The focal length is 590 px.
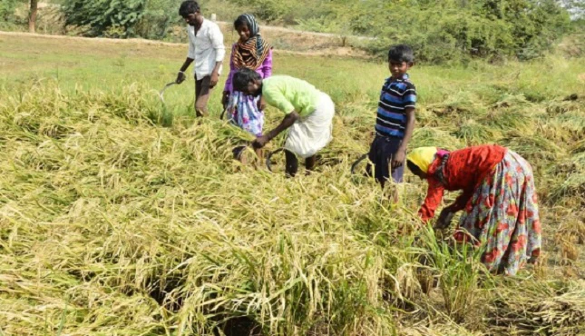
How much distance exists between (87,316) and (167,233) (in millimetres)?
665

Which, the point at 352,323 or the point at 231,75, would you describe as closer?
the point at 352,323

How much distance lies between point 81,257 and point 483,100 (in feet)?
22.7

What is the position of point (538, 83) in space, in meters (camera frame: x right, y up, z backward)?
(3.90, 1.34, -9.38)

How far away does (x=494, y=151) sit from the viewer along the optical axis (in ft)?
11.1

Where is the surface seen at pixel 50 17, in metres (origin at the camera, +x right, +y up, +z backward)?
(-9.02, 5.59, -22.05)

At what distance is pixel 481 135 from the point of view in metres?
6.91

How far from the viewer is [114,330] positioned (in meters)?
2.54

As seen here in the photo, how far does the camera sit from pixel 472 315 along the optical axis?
10.2 feet

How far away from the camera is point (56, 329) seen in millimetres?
2553

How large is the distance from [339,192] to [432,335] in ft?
3.52

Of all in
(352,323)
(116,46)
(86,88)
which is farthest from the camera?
(116,46)

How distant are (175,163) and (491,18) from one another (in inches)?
512

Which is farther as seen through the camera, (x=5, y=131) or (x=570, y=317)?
(x=5, y=131)

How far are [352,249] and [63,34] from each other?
20.0 meters

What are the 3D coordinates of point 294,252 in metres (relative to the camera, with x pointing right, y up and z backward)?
(0.01, -0.40, -2.82)

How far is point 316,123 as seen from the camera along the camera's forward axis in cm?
464

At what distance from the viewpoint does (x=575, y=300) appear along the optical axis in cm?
301

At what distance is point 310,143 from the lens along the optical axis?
184 inches

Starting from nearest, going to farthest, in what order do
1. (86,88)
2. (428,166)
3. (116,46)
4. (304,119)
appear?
(428,166)
(304,119)
(86,88)
(116,46)

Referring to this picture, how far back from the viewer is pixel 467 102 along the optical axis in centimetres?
813

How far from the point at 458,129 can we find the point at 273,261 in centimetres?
491

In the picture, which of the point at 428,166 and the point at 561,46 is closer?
the point at 428,166
